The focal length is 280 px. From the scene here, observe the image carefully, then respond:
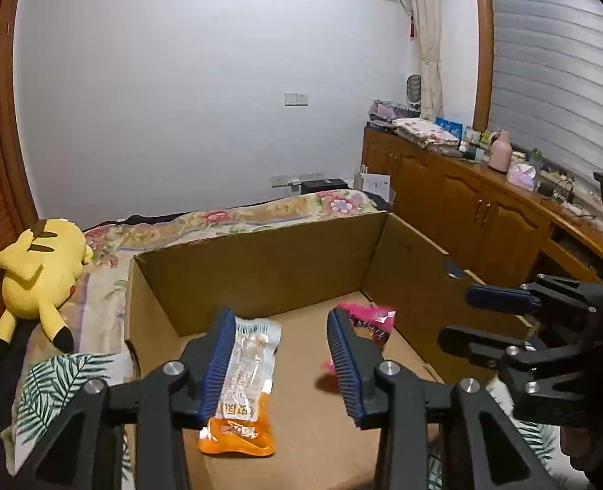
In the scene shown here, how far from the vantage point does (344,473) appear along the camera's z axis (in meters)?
0.183

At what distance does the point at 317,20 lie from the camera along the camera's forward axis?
146.2cm

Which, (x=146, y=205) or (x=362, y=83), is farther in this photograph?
(x=362, y=83)

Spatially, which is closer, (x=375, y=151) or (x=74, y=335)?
(x=74, y=335)

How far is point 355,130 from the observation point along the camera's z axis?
2054mm

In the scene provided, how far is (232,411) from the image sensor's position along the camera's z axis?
215 millimetres

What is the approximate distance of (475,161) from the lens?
1419 mm

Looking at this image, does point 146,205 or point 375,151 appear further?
point 375,151

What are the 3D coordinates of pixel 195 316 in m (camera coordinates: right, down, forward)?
(-0.121, 0.083, 0.297)

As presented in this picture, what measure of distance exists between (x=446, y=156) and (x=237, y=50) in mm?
1441

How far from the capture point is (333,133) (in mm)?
2003

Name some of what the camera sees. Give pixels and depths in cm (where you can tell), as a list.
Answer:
- yellow plush toy (39, 278)
- long crinkly clear-and-orange packet (246, 377)
- open cardboard box (266, 269): 30.8 cm
- wooden cabinet (465, 201): 134.7 cm

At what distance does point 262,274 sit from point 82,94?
70.44 inches

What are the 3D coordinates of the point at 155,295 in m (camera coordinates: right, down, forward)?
(-0.153, 0.054, 0.261)

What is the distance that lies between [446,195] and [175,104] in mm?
1740

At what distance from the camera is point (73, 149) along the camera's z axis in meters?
1.254

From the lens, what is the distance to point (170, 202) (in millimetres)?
1762

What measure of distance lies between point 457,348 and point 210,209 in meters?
1.969
